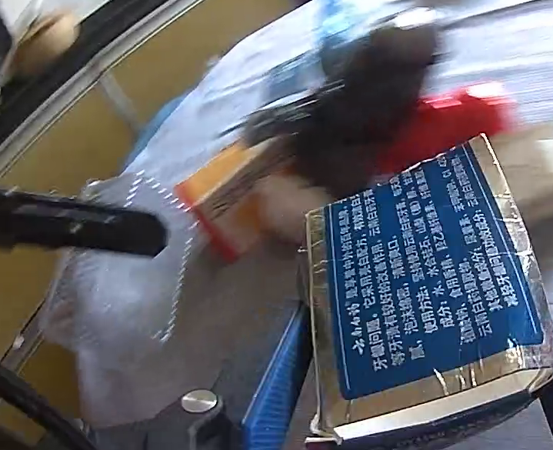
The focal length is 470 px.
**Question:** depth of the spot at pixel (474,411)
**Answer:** about 3.0 in

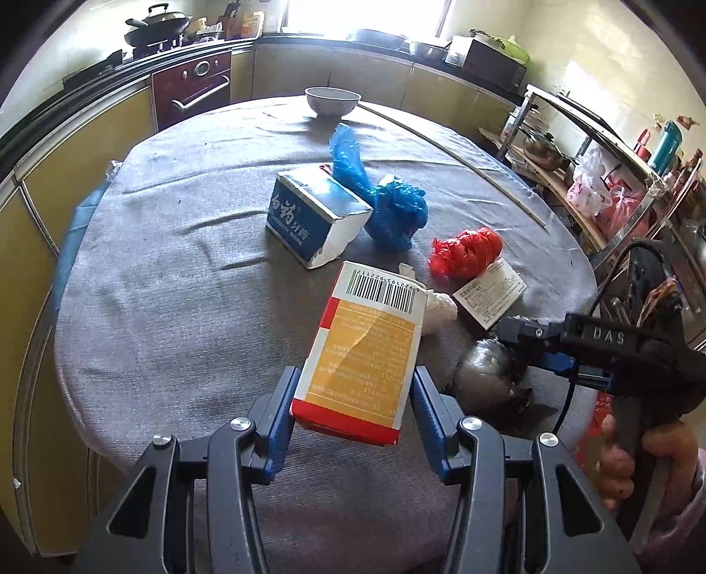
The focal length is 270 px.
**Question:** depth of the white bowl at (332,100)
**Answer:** about 16.2 in

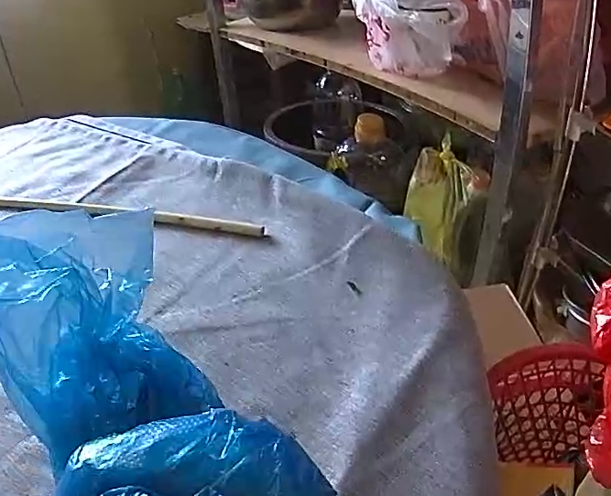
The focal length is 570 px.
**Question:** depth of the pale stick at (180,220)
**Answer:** about 17.4 in

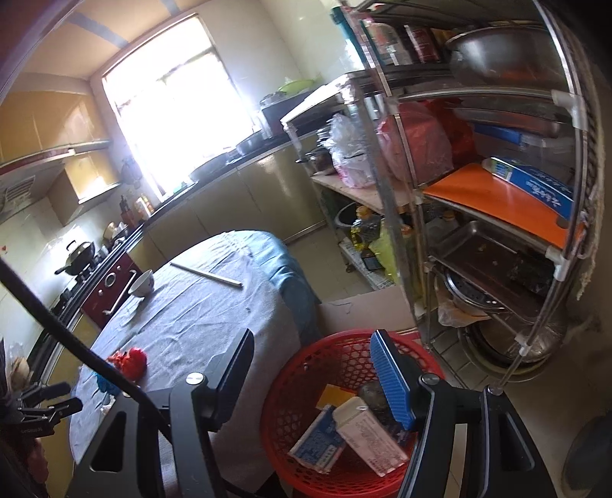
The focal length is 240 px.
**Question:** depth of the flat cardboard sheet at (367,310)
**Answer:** about 20.1 in

